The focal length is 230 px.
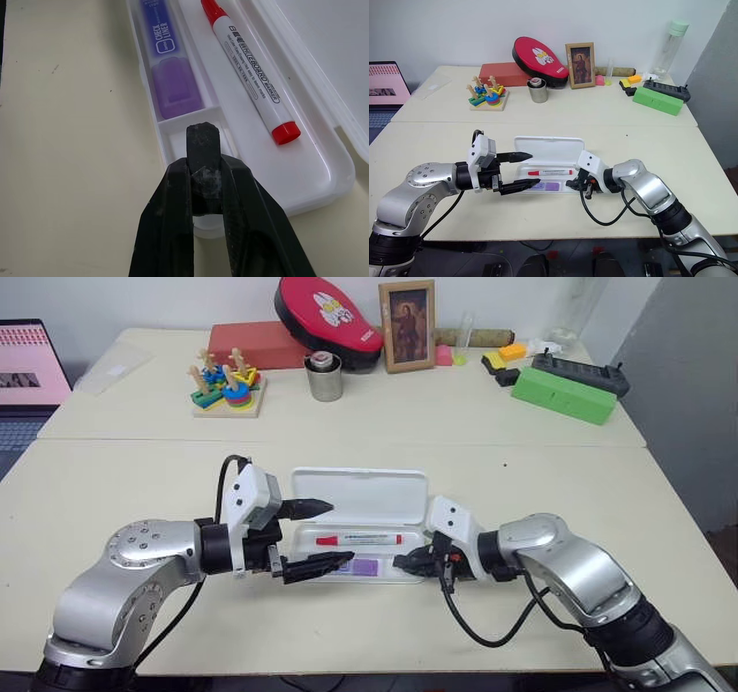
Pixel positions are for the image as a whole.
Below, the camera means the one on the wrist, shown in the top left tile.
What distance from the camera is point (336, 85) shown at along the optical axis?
0.448 ft

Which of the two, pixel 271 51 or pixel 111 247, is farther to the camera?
pixel 271 51

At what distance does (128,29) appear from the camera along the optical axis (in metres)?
0.182

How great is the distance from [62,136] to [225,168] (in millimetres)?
116

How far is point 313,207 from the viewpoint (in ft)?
0.382

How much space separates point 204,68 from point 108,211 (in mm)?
110

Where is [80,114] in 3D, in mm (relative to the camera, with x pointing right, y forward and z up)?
(-69, 155, 17)

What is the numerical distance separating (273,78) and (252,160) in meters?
0.058

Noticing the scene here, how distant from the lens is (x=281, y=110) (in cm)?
12.6

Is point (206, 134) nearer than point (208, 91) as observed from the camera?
Yes

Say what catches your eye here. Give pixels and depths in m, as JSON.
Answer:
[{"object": "small dark grey block", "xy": [204, 141], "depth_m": 0.095}]

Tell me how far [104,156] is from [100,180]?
15mm

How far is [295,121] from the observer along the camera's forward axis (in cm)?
13.3

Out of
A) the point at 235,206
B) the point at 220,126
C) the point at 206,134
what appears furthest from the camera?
the point at 220,126

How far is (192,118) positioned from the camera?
0.450 feet

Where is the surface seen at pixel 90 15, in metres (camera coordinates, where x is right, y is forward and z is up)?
(-0.080, 0.195, 0.108)

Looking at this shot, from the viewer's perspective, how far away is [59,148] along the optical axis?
5.73 inches

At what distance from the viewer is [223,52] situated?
159mm
